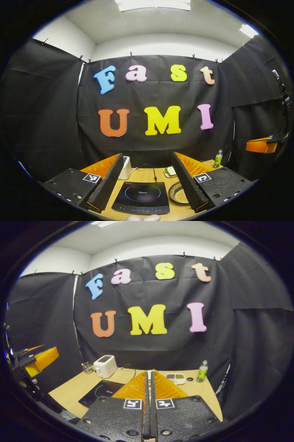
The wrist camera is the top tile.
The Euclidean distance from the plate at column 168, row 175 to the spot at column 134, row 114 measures 0.636 m.
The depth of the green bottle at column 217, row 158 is 0.500 m.
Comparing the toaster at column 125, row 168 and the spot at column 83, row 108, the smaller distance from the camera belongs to the toaster at column 125, row 168.
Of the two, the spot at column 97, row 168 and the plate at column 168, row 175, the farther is the plate at column 168, row 175.
